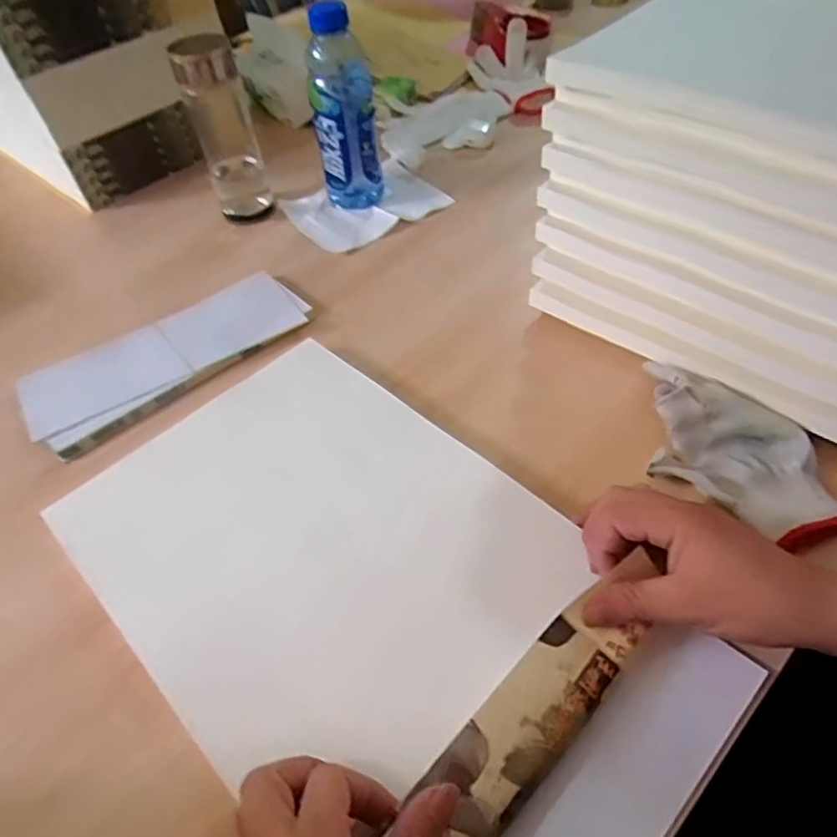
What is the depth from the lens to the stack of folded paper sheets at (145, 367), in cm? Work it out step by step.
Edges: (27, 429), (297, 295)
Actual size across the line of sight ≈ 28.7 cm
Size in pixels = √((297 − 27)² + (429 − 295)²) = 301 px
Focal length ≈ 630 px
Distance = focal length × actual size ÷ size in pixels = 630 × 28.7 ÷ 301 = 60.1 cm
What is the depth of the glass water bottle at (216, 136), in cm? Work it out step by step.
Edges: (193, 35), (254, 219)
Actual size across the line of sight ≈ 22.1 cm
Size in pixels = √((254 − 193)² + (219 − 35)²) = 194 px
Distance = focal length × actual size ÷ size in pixels = 630 × 22.1 ÷ 194 = 71.8 cm
